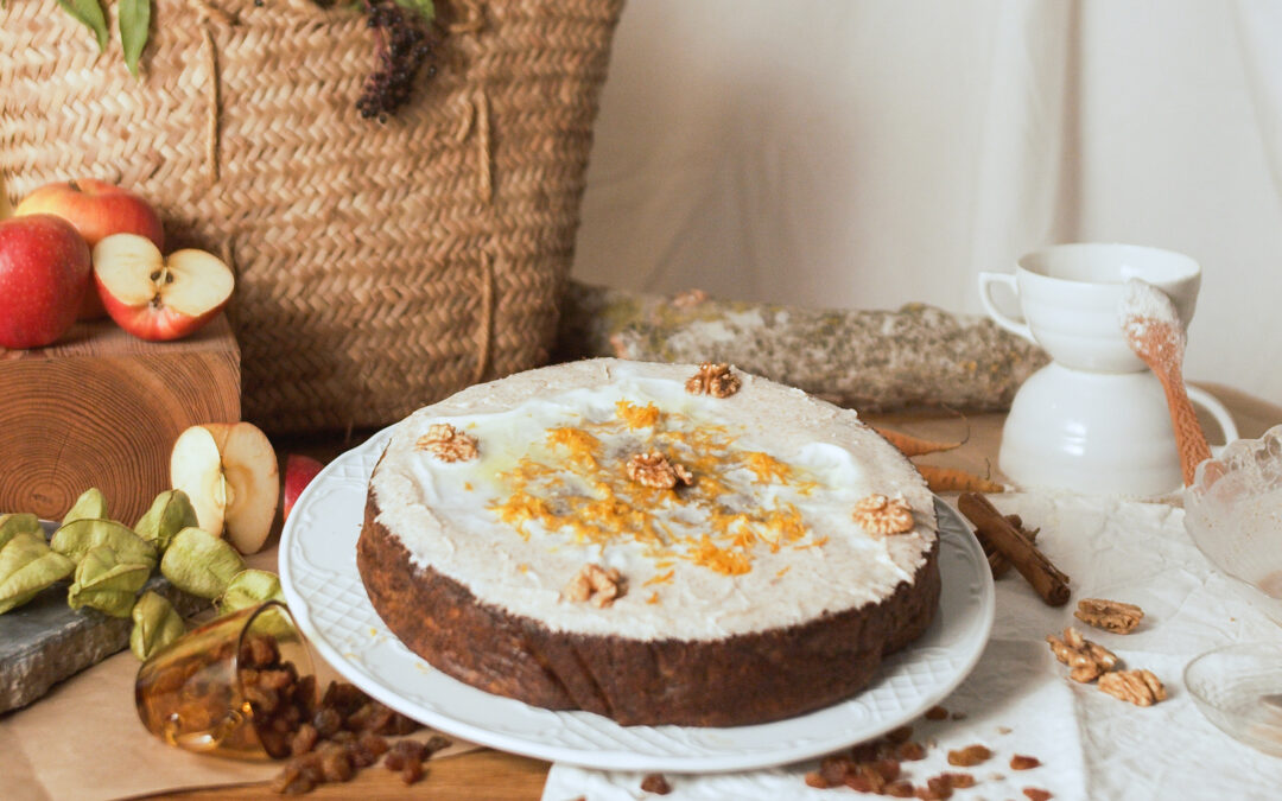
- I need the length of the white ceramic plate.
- 0.271 metres.
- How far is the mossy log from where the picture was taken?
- 1.184 metres.
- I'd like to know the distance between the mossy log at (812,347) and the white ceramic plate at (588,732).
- 0.473 metres.
